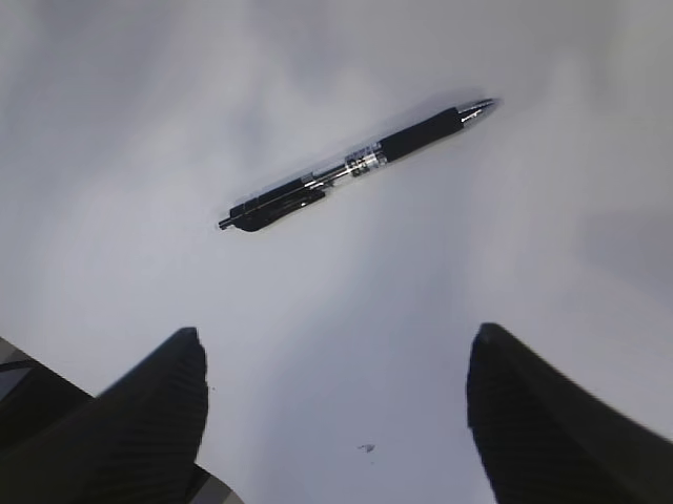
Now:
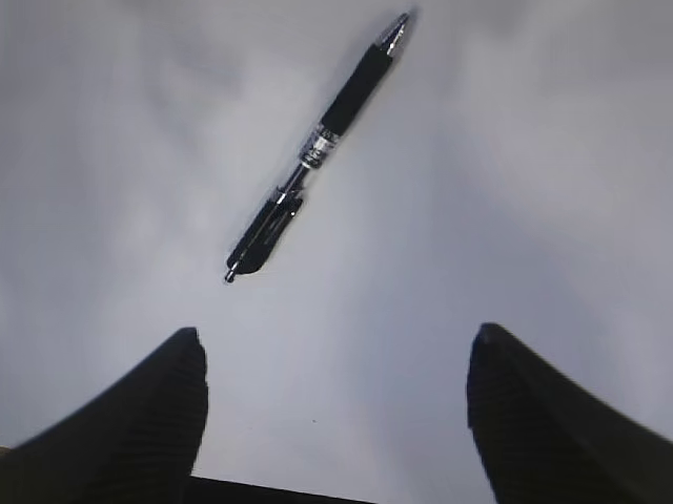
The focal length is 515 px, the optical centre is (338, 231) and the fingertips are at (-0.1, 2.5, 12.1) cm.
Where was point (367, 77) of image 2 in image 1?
[437, 129]
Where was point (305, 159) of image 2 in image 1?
[350, 163]
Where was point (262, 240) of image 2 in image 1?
[270, 209]
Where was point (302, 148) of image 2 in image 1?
[351, 153]
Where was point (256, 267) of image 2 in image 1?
[251, 228]
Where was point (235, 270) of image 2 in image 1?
[233, 221]
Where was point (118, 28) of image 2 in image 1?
out of view
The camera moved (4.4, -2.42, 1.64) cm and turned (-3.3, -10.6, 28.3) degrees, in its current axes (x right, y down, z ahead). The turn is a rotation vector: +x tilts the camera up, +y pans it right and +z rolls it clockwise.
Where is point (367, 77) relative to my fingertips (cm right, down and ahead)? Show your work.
Same point in image 1: (437, 129)
Lens distortion: small
Corrected for the turn = (437, 129) rotated by (3.3, 10.6, -28.3) degrees = (466, 33)
Disparity in x = 466 - 367 = 99 px
Pixels from centre = 466 - 338 = 128 px
Depth = (focal length * move right - pixels from centre * move ahead) / disparity = (515 * 4.4 - 128 * 1.64) / 99 = (2266 - 209.92) / 99 = 2056.08 / 99 = 20.8 cm
Right of the camera = (x - centre x) * depth / focal length = (367 - 338) * 20.8 / 515 = 1.2 cm
Down from the camera = (y - centre y) * depth / focal length = (77 - 231) * 20.8 / 515 = -6.2 cm
From the fingertips = (right, down, depth) - fingertips = (1.2, -6.2, 20.8) - (-0.1, 2.5, 12.1) = (1.3, -8.7, 8.7) cm
Is that point where the fingertips would close? no
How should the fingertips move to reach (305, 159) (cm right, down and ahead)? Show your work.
Same point in image 1: (350, 163)
Lens distortion: small
Corrected for the turn = (350, 163) rotated by (3.3, 10.6, -28.3) degrees = (401, 111)
Disparity in x = 401 - 305 = 96 px
Pixels from centre = 401 - 338 = 63 px
Depth = (focal length * move right - pixels from centre * move ahead) / disparity = (515 * 4.4 - 63 * 1.64) / 96 = (2266 - 103.32) / 96 = 2162.68 / 96 = 22.5 cm
Right of the camera = (x - centre x) * depth / focal length = (305 - 338) * 22.5 / 515 = -1.4 cm
Down from the camera = (y - centre y) * depth / focal length = (159 - 231) * 22.5 / 515 = -3.1 cm
From the fingertips = (right, down, depth) - fingertips = (-1.4, -3.1, 22.5) - (-0.1, 2.5, 12.1) = (-1.3, -5.6, 10.4) cm
Is that point where the fingertips would close? no
